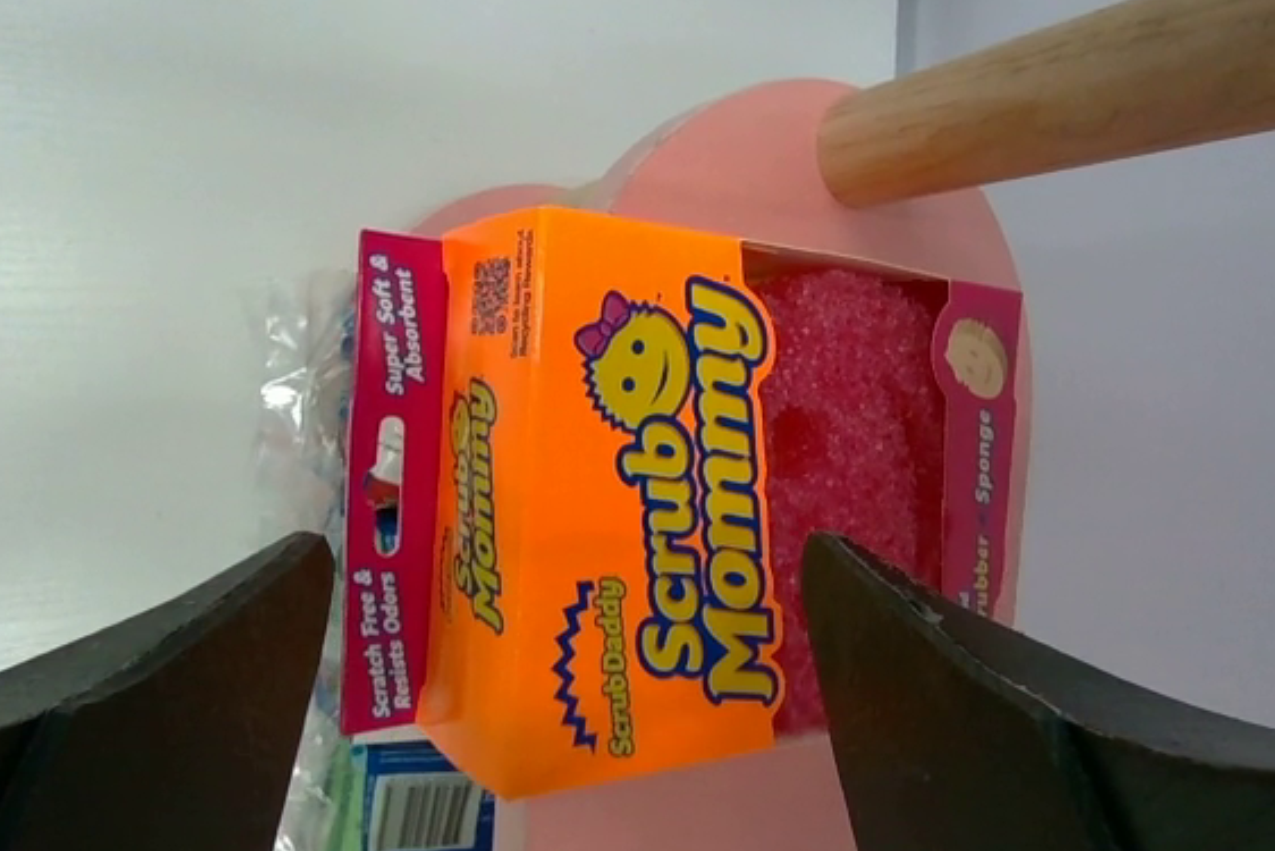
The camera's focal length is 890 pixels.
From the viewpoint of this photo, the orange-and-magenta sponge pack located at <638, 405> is 0.159 m away.
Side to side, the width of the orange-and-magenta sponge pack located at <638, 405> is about 0.101 m.
